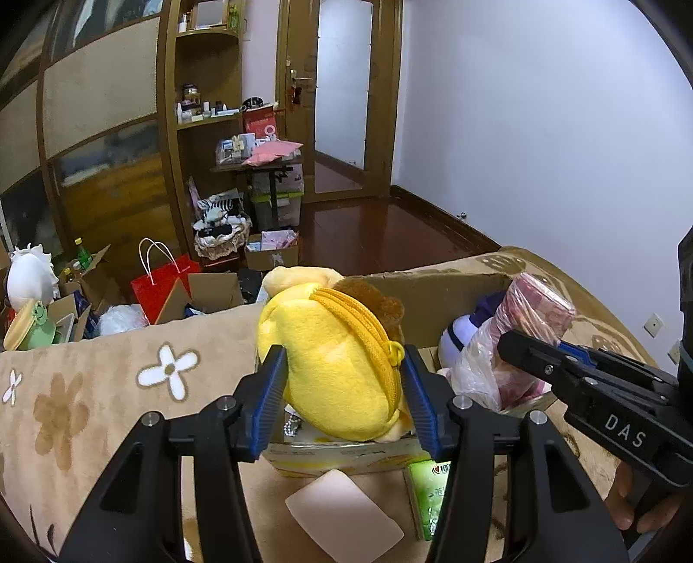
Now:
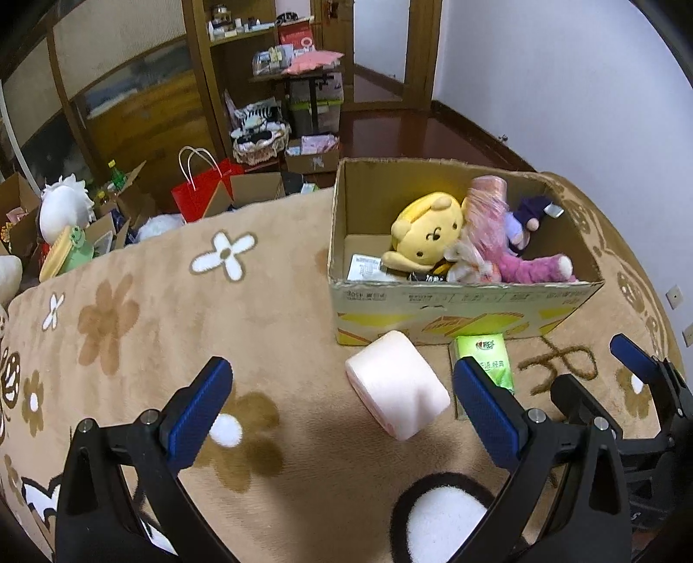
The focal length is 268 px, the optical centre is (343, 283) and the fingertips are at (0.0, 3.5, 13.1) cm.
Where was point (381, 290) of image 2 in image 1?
[306, 450]
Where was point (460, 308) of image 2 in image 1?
[405, 449]
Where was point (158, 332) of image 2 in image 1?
[106, 441]
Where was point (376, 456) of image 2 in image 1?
out of view
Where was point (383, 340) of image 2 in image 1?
[325, 480]
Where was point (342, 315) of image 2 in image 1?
[274, 461]
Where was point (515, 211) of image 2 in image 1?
[471, 315]
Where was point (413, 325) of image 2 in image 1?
[356, 465]
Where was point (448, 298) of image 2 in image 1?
[386, 447]
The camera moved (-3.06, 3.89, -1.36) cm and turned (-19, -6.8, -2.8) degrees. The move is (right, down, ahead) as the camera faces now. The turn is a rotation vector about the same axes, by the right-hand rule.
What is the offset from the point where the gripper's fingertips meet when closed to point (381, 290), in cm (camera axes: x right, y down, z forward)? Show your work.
In image 1: (306, 450)
Lens distortion: too large to triangulate
Estimated depth ≈ 16.0 cm
Right of the camera = (x − centre x) × depth / focal length = (381 − 343) × 16.0 / 268 = 2.3 cm
Down from the camera = (y − centre y) × depth / focal length = (290 − 283) × 16.0 / 268 = 0.4 cm
Offset = (right, down, depth) − fingertips = (2.3, 0.4, 16.0) − (0.0, 3.5, 13.1) = (2.3, -3.1, 2.9) cm
Would the fingertips close on that exact spot? no
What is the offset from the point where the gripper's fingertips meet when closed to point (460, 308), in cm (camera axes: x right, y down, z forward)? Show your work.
In image 1: (405, 449)
Lens distortion: too large to triangulate
Estimated depth ≈ 18.0 cm
Right of the camera ≈ 8.5 cm
Down from the camera ≈ 1.9 cm
Offset = (right, down, depth) − fingertips = (8.5, 1.9, 18.0) − (0.0, 3.5, 13.1) = (8.5, -1.6, 4.9) cm
Would the fingertips close on that exact spot? no
